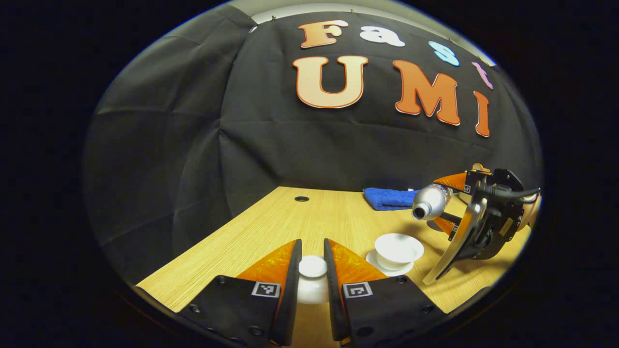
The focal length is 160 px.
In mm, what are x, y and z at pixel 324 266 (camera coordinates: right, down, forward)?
(11, 76, 99)

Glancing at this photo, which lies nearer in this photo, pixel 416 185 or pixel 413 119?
pixel 413 119

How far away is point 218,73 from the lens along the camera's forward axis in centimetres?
46.2

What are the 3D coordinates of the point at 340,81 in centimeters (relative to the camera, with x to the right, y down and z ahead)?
(12.6, -46.2, 52.9)

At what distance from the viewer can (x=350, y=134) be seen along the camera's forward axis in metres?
0.589

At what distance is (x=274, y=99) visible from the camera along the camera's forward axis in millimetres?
594

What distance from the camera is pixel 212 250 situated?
0.226 m

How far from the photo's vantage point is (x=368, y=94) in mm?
523

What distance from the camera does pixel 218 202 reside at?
25.34 inches

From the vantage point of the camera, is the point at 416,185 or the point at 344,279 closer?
the point at 344,279

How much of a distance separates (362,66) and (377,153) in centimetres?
44.6

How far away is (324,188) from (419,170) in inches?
17.61

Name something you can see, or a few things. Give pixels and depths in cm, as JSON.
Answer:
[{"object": "open white cup", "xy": [399, 248], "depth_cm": 19.5}, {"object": "blue cloth", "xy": [390, 197], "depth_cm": 49.5}, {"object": "bottle", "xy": [430, 202], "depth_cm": 19.6}, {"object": "wooden bench", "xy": [272, 226], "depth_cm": 36.7}, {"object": "white lid", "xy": [313, 272], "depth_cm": 9.1}]

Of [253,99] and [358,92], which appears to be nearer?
[358,92]

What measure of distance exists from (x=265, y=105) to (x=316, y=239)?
2.076 feet

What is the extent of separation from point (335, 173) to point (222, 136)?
21.76 inches

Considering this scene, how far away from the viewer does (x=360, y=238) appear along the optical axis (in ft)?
1.048

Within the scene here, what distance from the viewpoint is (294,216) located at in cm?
43.7
